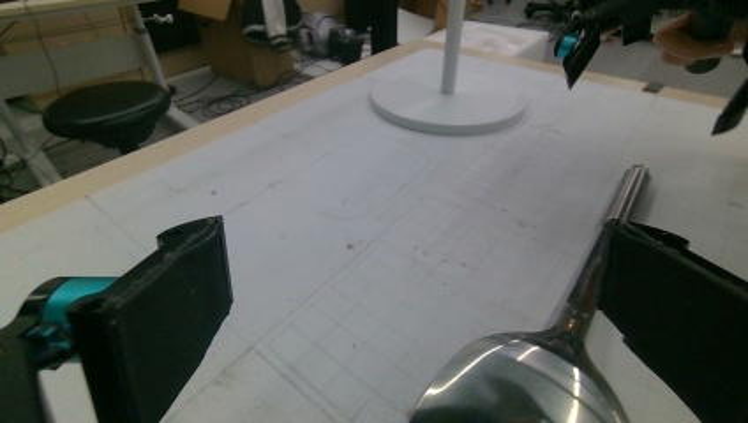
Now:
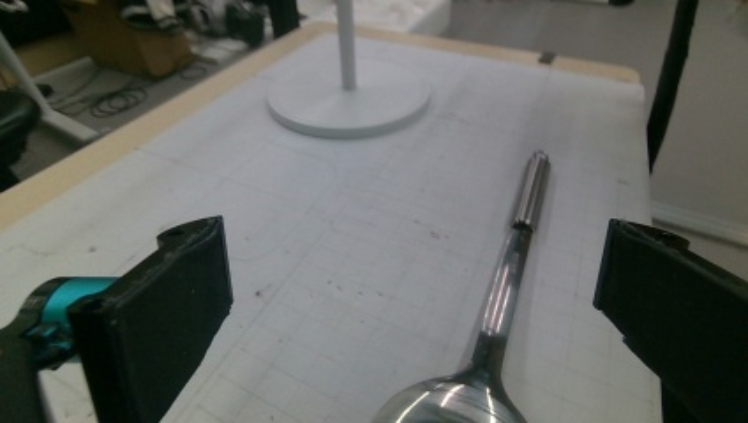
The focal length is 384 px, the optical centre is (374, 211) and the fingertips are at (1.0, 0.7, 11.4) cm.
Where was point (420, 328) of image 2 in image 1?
[501, 299]
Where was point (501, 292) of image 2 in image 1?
[587, 280]
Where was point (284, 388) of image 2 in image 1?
[367, 325]
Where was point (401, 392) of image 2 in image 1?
[475, 341]
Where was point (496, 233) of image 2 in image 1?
[586, 231]
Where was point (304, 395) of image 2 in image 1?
[384, 334]
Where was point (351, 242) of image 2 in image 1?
[439, 218]
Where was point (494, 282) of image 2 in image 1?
[580, 271]
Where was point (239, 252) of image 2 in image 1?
[335, 212]
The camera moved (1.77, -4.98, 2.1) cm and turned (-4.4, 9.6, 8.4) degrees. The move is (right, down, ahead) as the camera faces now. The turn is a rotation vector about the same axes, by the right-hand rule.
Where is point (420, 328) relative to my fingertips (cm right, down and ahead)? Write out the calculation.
In image 1: (501, 299)
Lens distortion: small
With the camera's turn undone = (501, 299) rotated by (4.4, -9.6, -8.4) degrees = (440, 252)
Parallax in y = 252 - 328 = -76 px
Pixels from centre = 252 - 211 = 41 px
Depth = (focal length × move down - pixels from centre × move ahead) / parallax = (384 × (-4.98) - 41 × 2.1) / (-76) = (-1912.32 - 86.1) / (-76) = -1998.42 / (-76) = 26.3 cm
Right of the camera = (x - centre x) × depth / focal length = (420 - 374) × 26.3 / 384 = 3.2 cm
Down from the camera = (y - centre y) × depth / focal length = (328 - 211) × 26.3 / 384 = 8.0 cm
Offset = (right, down, depth) - fingertips = (3.2, 8.0, 26.3) - (1.0, 0.7, 11.4) = (2.2, 7.3, 14.9) cm
If I closed now, would that point be between the fingertips? no
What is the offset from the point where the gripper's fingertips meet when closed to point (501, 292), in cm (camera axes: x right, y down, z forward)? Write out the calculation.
In image 1: (587, 280)
Lens distortion: small
With the camera's turn undone = (587, 280) rotated by (4.4, -9.6, -8.4) degrees = (513, 221)
Parallax in y = 221 - 292 = -71 px
Pixels from centre = 221 - 211 = 10 px
Depth = (focal length × move down - pixels from centre × move ahead) / parallax = (384 × (-4.98) - 10 × 2.1) / (-71) = (-1912.32 - 21) / (-71) = -1933.32 / (-71) = 27.2 cm
Right of the camera = (x - centre x) × depth / focal length = (501 - 374) × 27.2 / 384 = 9.0 cm
Down from the camera = (y - centre y) × depth / focal length = (292 - 211) × 27.2 / 384 = 5.7 cm
Offset = (right, down, depth) - fingertips = (9.0, 5.7, 27.2) - (1.0, 0.7, 11.4) = (8.0, 5.0, 15.8) cm
If I closed now, would that point be between the fingertips? no
